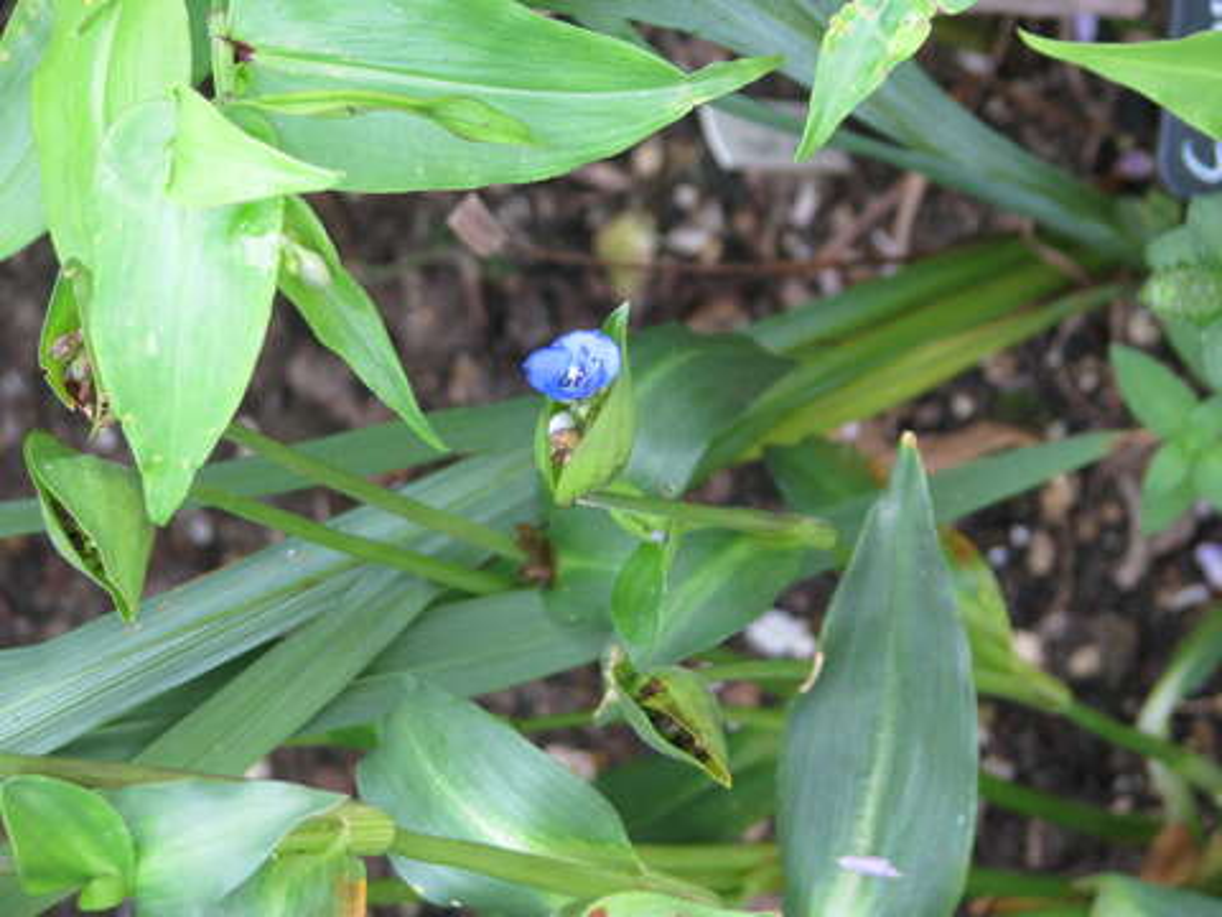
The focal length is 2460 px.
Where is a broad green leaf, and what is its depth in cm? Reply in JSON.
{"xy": [171, 301], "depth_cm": 44.2}
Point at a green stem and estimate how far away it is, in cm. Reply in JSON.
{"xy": [355, 543], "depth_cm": 55.4}
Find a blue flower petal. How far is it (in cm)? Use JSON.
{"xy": [574, 365], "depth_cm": 47.0}
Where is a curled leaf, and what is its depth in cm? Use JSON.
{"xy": [92, 518], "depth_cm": 48.0}
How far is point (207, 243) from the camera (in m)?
0.44
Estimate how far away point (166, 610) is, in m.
0.56
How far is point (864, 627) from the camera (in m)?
0.58
